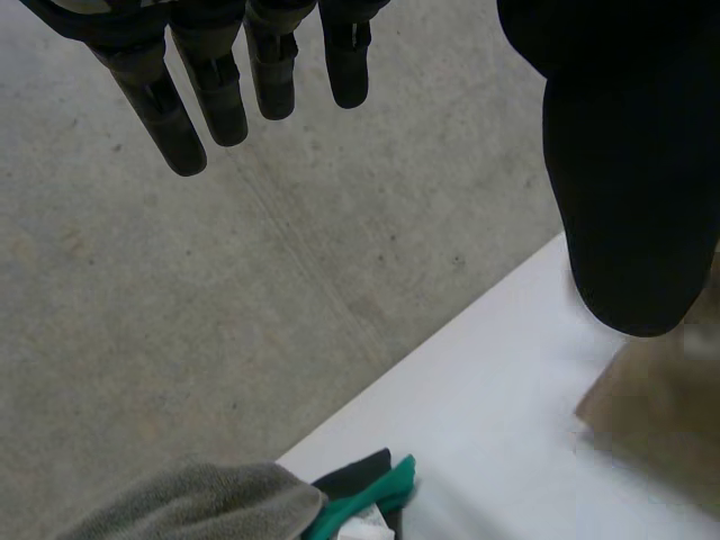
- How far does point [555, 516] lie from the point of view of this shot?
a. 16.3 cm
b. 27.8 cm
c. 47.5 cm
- b. 27.8 cm
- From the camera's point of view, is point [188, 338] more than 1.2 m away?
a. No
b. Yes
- a. No
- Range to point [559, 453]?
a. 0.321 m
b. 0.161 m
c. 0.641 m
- a. 0.321 m
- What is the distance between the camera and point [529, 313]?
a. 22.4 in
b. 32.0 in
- a. 22.4 in
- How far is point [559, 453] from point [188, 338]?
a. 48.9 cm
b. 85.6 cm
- a. 48.9 cm
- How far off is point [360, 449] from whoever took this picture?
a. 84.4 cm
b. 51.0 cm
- b. 51.0 cm
